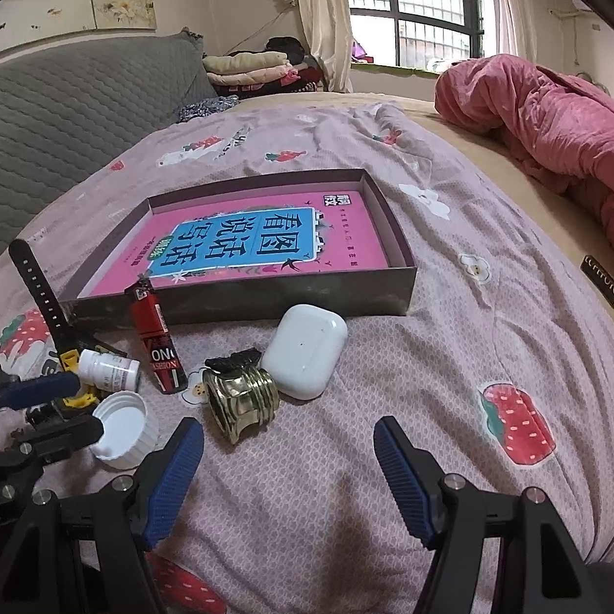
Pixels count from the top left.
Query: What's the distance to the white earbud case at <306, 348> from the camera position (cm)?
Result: 18.1 centimeters
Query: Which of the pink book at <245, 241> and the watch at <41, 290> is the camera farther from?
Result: the pink book
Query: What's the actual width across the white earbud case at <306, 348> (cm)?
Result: 4.3 centimeters
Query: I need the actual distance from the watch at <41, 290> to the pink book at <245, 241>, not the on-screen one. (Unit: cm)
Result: 19.2 centimeters
